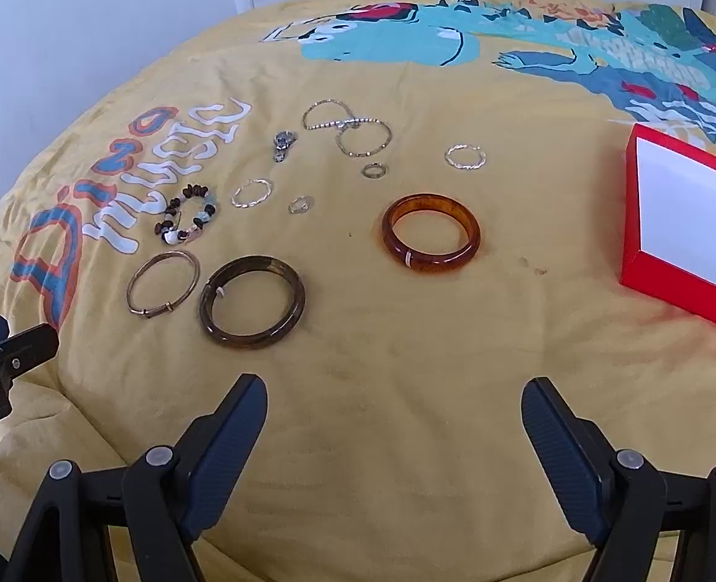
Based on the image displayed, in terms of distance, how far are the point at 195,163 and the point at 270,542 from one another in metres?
0.38

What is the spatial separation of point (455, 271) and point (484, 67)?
388 mm

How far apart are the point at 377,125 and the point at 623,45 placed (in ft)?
2.12

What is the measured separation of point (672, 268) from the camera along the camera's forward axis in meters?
0.19

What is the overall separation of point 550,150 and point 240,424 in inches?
14.78

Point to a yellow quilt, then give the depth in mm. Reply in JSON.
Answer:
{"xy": [417, 413], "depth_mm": 203}

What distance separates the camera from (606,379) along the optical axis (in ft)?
0.63

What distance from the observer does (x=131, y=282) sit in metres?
0.29

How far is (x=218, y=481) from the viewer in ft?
0.25

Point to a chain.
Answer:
(348, 127)

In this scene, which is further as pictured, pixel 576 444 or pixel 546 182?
pixel 546 182

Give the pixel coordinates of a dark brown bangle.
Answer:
(251, 310)

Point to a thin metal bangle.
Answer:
(162, 284)

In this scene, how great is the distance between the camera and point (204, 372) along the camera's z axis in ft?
0.76

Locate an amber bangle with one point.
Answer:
(430, 237)

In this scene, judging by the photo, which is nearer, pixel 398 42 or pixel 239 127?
pixel 239 127

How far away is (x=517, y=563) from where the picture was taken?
0.15 meters

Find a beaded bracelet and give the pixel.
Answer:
[188,215]

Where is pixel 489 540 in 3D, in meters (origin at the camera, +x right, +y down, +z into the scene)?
(0.065, 0.131, 0.157)

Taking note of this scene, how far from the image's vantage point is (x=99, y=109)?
631 millimetres

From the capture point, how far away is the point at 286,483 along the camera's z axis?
187 millimetres

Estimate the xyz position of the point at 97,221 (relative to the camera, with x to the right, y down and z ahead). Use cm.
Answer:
(-28.7, -7.2, 33.9)

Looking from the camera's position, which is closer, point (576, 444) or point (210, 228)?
point (576, 444)
